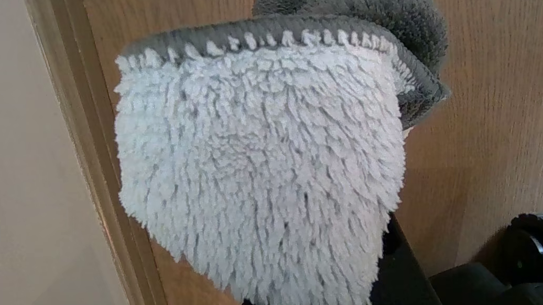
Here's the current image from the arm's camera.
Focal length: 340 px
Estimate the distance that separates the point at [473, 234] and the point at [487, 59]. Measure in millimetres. They're about 270 millimetres apart.
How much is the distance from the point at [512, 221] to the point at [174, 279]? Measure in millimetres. Straight line: 555 millimetres.
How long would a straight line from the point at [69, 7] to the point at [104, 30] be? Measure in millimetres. 42 millimetres
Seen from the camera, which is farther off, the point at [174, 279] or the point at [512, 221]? That would be the point at [174, 279].
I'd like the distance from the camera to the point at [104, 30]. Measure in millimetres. Maybe 440 millimetres.
